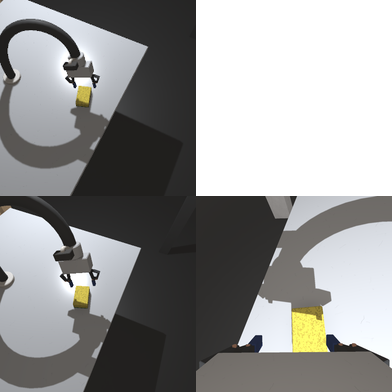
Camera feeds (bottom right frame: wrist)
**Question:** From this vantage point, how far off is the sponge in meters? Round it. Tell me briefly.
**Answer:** Roughly 0.22 meters from the viewpoint.

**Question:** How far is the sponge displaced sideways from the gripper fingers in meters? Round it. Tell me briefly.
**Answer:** Just about 0.03 meters right.

